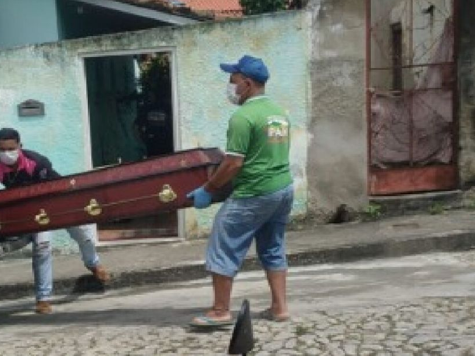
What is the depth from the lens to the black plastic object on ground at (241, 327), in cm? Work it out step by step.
Edge pixels: (247, 299), (233, 355)
True size parallel to the image plane ≈ 17.6 cm
Size in the image = √((247 - 233)² + (355 - 299)²) = 58 px
Focal length ≈ 770 px
Depth = focal length × true size / size in the image = 770 × 17.6 / 58 = 233.7 cm
